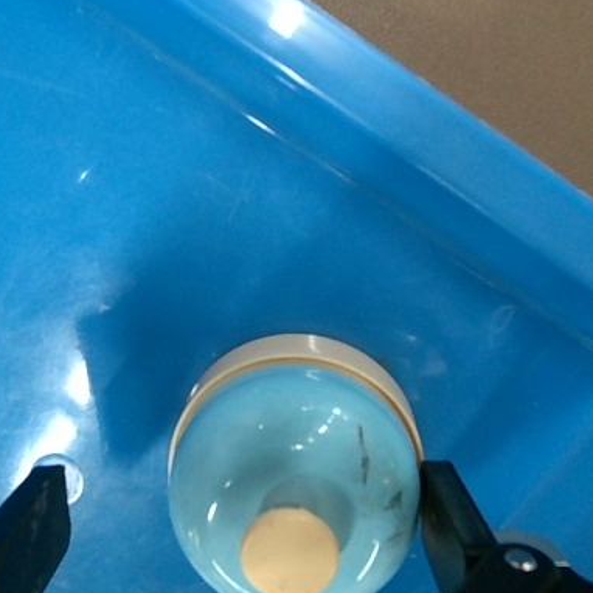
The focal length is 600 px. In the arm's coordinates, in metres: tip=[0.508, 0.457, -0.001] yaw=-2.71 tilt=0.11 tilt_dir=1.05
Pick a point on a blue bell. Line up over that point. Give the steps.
Blue bell: pixel (294, 468)
Going straight down, the gripper lands at: (243, 474)
Offset right in the picture ≈ 0.016 m
Offset up in the picture ≈ 0.021 m
Picture right, in the arm's axes = (cos(yaw), sin(yaw)) = (cos(-2.71), sin(-2.71)) = (-0.908, -0.418)
Picture up, in the arm's axes = (-sin(yaw), cos(yaw)) = (0.418, -0.908)
Move = offset right · picture right + offset up · picture up = 0.016 · (-0.908, -0.418) + 0.021 · (0.418, -0.908) = (-0.006, -0.026) m
Target = tip + move = (0.508, 0.457) + (-0.006, -0.026) = (0.502, 0.431) m
Length of the move = √((-0.006)² + (-0.026)²) = 0.027 m
Lined up before moving (within 0.02 m)? 0.027 ≥ 0.02, so no
